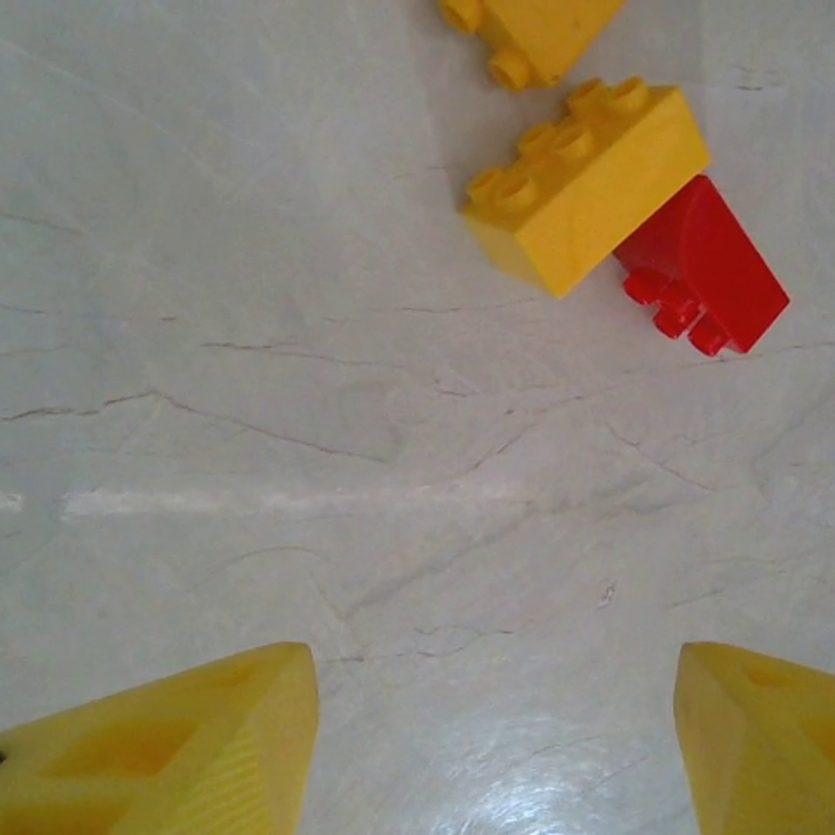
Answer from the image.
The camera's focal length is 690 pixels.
Swiping the red lego at pixel (693, 261) toward the gripper: right or left, from the camera's view? left
Scanning the picture left to right like English text, which would you reach first, the red lego at pixel (693, 261) or the small yellow plastic brick at pixel (538, 39)? the small yellow plastic brick
